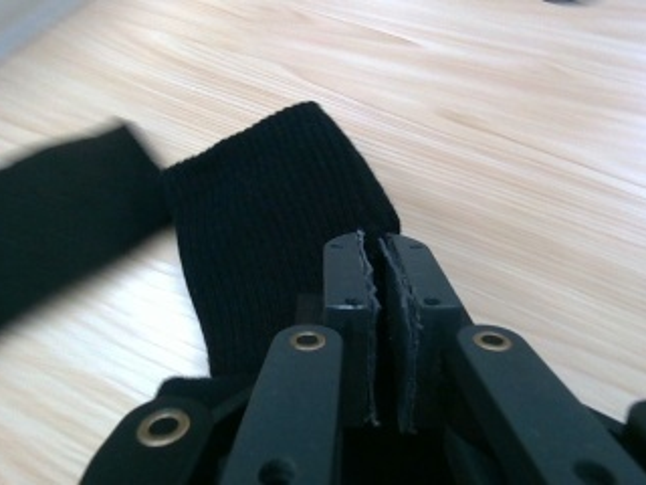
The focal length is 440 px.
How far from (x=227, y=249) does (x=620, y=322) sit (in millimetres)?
142

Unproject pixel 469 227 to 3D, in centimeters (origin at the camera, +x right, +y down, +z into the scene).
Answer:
(5.9, -0.6, 17.6)

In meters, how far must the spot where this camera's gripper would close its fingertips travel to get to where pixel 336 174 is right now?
0.060

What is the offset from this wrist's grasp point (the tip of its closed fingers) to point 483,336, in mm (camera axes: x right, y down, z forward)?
(14, 9, -41)

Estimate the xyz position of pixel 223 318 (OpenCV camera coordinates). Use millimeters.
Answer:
(-33, 25, 146)

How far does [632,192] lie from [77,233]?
0.230m

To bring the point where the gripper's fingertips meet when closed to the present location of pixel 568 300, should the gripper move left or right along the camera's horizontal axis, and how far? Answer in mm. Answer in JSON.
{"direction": "right", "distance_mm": 76}

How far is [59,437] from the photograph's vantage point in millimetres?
140

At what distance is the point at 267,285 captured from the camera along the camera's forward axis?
5.80 inches

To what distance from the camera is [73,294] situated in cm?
17.1

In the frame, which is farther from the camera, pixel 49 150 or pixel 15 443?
pixel 49 150

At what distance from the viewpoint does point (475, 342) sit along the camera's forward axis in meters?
0.069

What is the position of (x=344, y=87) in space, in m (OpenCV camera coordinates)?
(0.011, -0.083, 0.234)

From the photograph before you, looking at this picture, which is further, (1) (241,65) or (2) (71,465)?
(1) (241,65)

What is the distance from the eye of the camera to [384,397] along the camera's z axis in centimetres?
8.8

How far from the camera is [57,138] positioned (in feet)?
0.742

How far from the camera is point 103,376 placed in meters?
0.150

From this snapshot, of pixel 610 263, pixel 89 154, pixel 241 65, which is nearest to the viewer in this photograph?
pixel 610 263

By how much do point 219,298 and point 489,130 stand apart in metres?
0.147

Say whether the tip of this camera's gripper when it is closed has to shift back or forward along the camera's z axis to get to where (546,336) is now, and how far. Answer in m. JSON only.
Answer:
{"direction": "forward", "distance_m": 0.035}

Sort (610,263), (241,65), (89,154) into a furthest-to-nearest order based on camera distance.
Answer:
1. (241,65)
2. (89,154)
3. (610,263)

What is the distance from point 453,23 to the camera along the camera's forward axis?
265 mm

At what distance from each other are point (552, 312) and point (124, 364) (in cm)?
15.0

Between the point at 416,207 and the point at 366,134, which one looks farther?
the point at 366,134

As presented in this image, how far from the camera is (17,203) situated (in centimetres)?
18.4

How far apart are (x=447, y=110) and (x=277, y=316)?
0.143 metres

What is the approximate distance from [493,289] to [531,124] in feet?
0.321
